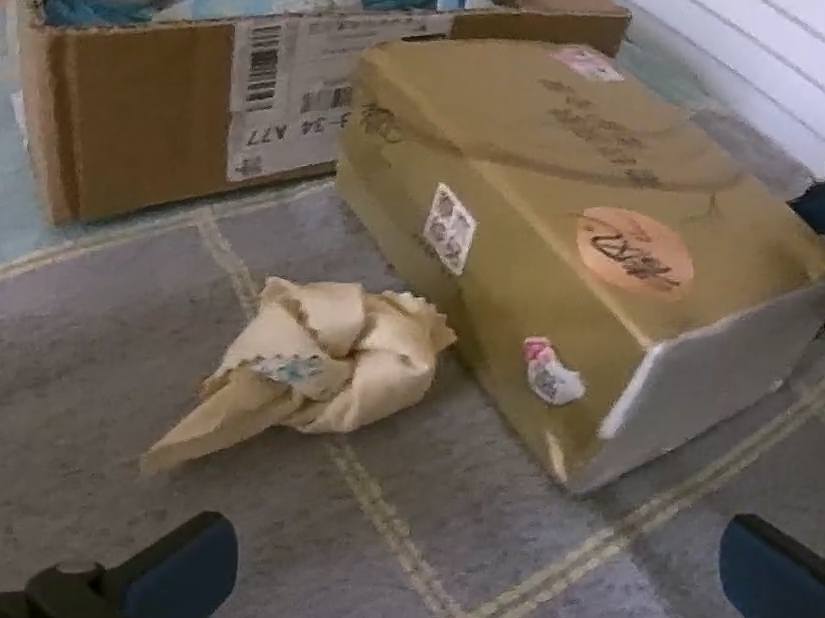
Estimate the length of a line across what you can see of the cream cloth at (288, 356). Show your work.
Real size: about 3.8 cm
Edge pixels: (272, 278), (304, 431)
Size in the image = sqrt((304 - 272)^2 + (431 - 278)^2) = 156 px
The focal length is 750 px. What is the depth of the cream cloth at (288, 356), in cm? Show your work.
Depth = focal length * real size / size in the image = 750 * 3.8 / 156 = 18.3 cm
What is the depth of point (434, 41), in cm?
23.1
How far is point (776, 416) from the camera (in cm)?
23.2
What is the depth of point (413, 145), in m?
0.202
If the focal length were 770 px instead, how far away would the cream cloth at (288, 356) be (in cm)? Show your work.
Depth = focal length * real size / size in the image = 770 * 3.8 / 156 = 18.8 cm
